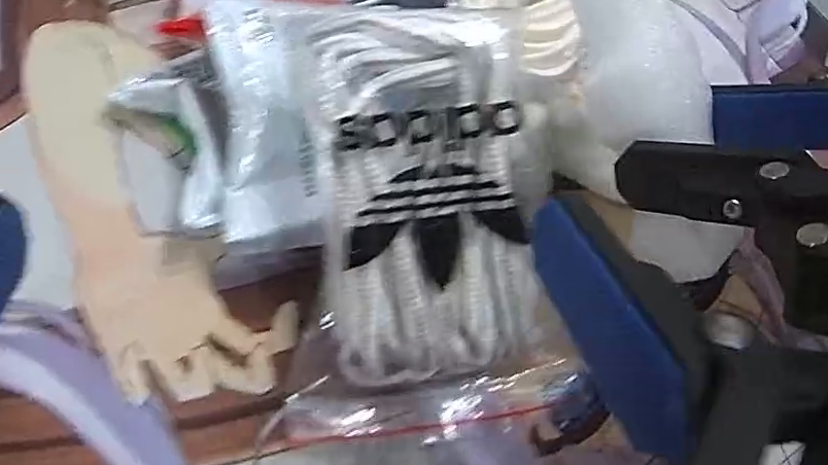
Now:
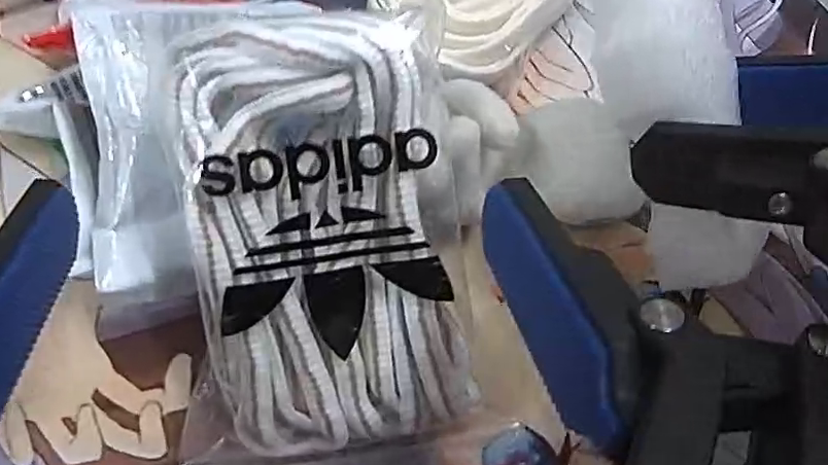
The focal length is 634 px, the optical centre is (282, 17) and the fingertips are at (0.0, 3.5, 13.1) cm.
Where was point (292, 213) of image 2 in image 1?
[405, 167]
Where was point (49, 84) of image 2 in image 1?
[172, 68]
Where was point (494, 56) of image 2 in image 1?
[556, 60]
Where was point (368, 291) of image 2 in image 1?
[462, 235]
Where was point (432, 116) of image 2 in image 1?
[518, 94]
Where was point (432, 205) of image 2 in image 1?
[515, 164]
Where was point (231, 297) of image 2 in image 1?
[356, 235]
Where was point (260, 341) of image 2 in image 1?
[371, 278]
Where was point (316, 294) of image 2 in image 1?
[420, 237]
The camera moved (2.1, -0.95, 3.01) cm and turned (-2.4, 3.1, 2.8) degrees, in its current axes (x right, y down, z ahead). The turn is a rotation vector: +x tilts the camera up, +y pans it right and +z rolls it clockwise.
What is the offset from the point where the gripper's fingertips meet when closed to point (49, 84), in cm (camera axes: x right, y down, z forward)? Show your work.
Same point in image 1: (172, 68)
Lens distortion: too large to triangulate
Depth by eye ≈ 17.6 cm
Right of the camera ≈ -6.8 cm
Down from the camera ≈ 2.0 cm
Offset = (right, down, depth) - fingertips = (-6.8, 2.0, 17.6) - (0.0, 3.5, 13.1) = (-6.8, -1.5, 4.5) cm
Between the fingers? no
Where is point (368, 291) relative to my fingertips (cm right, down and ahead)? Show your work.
Same point in image 1: (462, 235)
Lens distortion: large, but it mostly cancels out here
Without the rotation = (462, 235) rotated by (2.4, -3.1, -2.8) degrees = (433, 195)
Disparity in y = 195 - 291 = -96 px
Pixels from centre = 195 - 17 = 178 px
Depth = (focal length × move down - pixels from centre × move ahead) / disparity = (634 × (-0.95) - 178 × 3.01) / (-96) = (-602.3 - 535.78) / (-96) = -1138.08 / (-96) = 11.9 cm
Right of the camera ≈ 1.7 cm
Down from the camera ≈ 5.5 cm
Offset = (right, down, depth) - fingertips = (1.7, 5.5, 11.9) - (0.0, 3.5, 13.1) = (1.7, 2.0, -1.2) cm
Between the fingers? maybe
